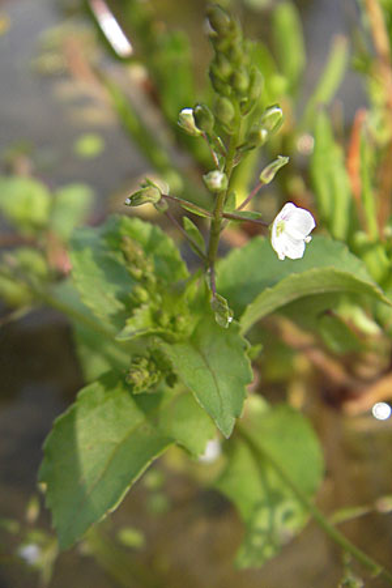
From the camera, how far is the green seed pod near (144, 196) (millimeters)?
The distance between the lens and the green seed pod near (144, 196) is 86 mm.

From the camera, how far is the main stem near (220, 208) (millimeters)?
The distance between the lens and the main stem near (220, 208) is 86 mm.

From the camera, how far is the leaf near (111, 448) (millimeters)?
The distance between the lens and the leaf near (111, 448) is 100 mm.

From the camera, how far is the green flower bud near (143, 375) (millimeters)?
The distance between the lens and the green flower bud near (143, 375) is 95 mm.

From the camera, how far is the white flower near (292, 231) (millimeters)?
The distance between the lens and the white flower near (292, 231) is 90 mm.

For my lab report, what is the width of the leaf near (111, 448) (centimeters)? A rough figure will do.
Width-wise, the leaf near (111, 448) comes in at 1 cm.

